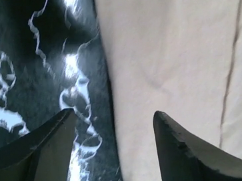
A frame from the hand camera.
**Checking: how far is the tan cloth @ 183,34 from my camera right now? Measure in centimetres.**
Around 21.3 cm.

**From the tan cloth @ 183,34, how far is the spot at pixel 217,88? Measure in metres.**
Around 0.078 m.

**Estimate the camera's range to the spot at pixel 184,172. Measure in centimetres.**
Around 8.8 cm.

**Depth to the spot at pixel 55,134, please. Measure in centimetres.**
Around 10.5 cm.

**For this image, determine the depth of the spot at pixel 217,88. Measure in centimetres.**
Around 25.9 cm.

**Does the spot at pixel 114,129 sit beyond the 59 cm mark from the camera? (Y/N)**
N.

